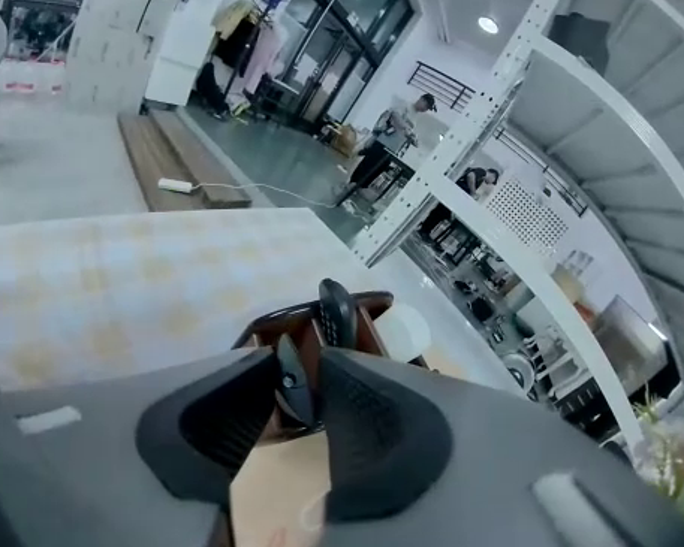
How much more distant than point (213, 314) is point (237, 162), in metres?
Point (237, 162) sits 1.39 m further back.
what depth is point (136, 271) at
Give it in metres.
Estimated at 0.20 m.
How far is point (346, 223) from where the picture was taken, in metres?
2.04 m, roughly.
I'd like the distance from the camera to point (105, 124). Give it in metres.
Roughly 1.14 m from the viewpoint.
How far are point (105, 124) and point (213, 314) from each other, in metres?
My estimate is 2.69 m.
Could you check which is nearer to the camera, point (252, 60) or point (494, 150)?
It looks like point (252, 60) is nearer.
